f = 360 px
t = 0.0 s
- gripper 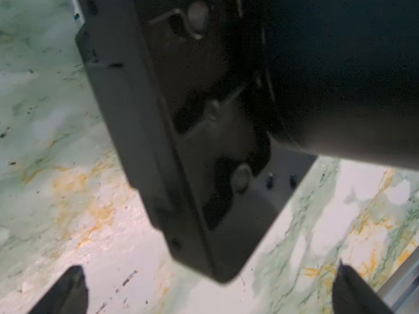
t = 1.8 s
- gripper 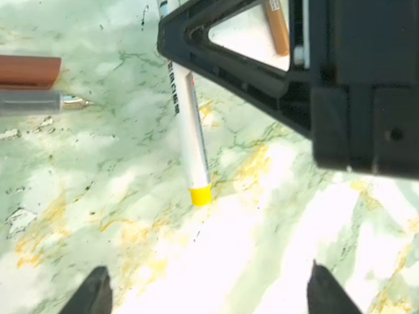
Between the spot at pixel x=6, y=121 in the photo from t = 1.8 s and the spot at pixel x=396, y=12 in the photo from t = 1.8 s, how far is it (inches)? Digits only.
6.3
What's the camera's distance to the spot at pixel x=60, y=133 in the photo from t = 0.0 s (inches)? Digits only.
6.2
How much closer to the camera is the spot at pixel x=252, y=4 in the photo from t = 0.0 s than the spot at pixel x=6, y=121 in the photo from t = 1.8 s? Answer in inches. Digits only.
3.8
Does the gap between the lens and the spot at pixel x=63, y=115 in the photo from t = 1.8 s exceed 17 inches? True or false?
false
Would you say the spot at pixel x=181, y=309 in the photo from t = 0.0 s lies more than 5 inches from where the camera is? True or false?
true
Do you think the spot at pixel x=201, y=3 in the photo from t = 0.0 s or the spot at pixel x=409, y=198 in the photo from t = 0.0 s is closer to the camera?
spot at pixel x=201, y=3 in the photo from t = 0.0 s
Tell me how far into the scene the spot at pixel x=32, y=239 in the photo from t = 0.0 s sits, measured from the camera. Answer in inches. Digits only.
6.4
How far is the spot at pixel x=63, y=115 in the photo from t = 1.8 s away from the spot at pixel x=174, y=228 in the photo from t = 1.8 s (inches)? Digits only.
3.2
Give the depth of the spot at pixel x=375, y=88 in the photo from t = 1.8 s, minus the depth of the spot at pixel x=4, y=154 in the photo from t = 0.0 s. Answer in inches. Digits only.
-2.9
